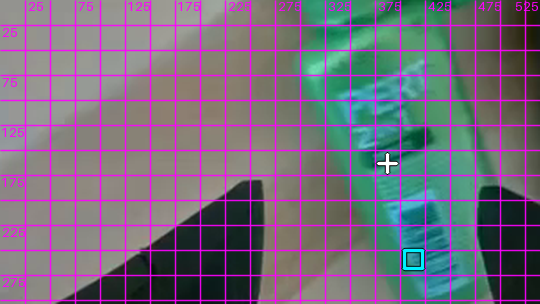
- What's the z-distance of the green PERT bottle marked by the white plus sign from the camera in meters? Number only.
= 0.131
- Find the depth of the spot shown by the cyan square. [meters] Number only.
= 0.140
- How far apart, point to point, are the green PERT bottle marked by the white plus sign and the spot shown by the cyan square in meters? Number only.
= 0.027
